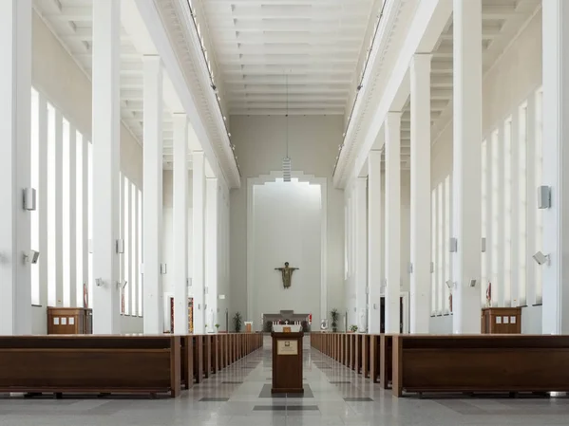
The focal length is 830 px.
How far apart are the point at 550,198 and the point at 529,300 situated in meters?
10.2

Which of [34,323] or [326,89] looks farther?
[326,89]

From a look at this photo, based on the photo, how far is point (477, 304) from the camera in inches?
491

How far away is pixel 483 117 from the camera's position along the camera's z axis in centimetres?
2368

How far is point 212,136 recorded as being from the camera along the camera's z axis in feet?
90.1

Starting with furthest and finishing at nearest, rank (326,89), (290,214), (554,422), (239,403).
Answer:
(290,214), (326,89), (239,403), (554,422)

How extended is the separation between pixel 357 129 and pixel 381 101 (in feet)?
15.0

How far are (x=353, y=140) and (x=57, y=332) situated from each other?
498 inches

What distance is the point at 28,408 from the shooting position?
777cm

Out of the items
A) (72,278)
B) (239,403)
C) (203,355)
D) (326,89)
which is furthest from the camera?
(326,89)

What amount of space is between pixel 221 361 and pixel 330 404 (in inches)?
328

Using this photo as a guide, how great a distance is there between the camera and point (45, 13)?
18941 millimetres

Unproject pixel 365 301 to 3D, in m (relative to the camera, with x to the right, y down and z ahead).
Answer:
(2.87, 3.14, 29.37)

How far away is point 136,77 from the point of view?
2414 cm

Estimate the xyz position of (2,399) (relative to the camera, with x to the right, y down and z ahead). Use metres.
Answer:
(-2.98, 1.98, 8.72)

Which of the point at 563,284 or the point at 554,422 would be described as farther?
the point at 563,284

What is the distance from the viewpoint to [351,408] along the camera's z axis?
802 centimetres

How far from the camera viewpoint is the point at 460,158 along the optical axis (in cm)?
1259

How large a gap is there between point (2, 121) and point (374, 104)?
15.4 m

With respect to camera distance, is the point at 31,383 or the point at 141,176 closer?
the point at 31,383

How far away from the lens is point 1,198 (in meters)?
9.08

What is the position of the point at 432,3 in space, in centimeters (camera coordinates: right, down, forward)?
(259, -366, 1440)

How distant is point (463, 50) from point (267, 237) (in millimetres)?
27988
